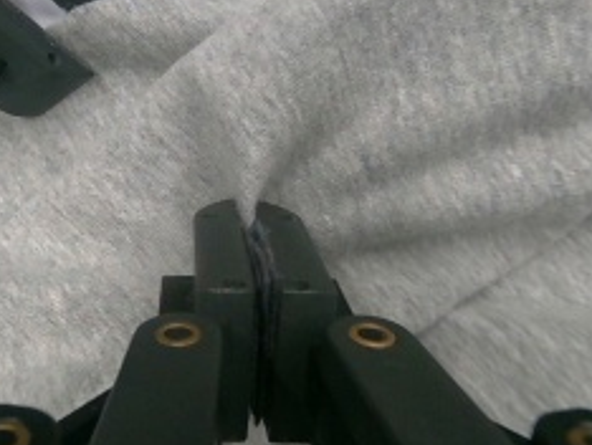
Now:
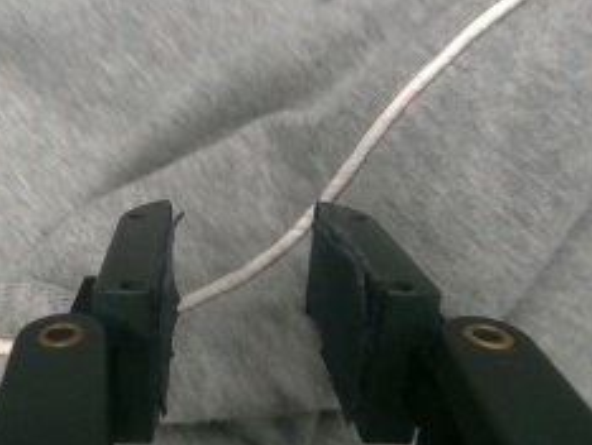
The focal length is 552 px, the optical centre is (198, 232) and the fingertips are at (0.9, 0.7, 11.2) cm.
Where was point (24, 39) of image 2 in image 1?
[205, 70]
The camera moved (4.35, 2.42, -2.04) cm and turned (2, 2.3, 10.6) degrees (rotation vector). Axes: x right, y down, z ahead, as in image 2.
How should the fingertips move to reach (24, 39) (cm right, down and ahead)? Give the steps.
Match in image 1: (205, 70)
Lens distortion: small
With the camera's turn undone = (205, 70) rotated by (-2, -2.3, -10.6) degrees = (155, 94)
Shift in x = 155 - 24 = 131 px
Pixels from centre = 155 - 198 = -43 px
Depth = (focal length * move right - pixels from centre * move ahead) / shift = (552 * 4.35 - (-43) * (-2.04)) / 131 = (2401.2 - 87.72) / 131 = 2313.48 / 131 = 17.7 cm
Right of the camera = (x - centre x) * depth / focal length = (24 - 198) * 17.7 / 552 = -5.6 cm
Down from the camera = (y - centre y) * depth / focal length = (39 - 232) * 17.7 / 552 = -6.2 cm
From the fingertips = (right, down, depth) - fingertips = (-5.6, -6.2, 17.7) - (0.9, 0.7, 11.2) = (-6.5, -6.9, 6.5) cm
Would closing now pinch that exact spot? no
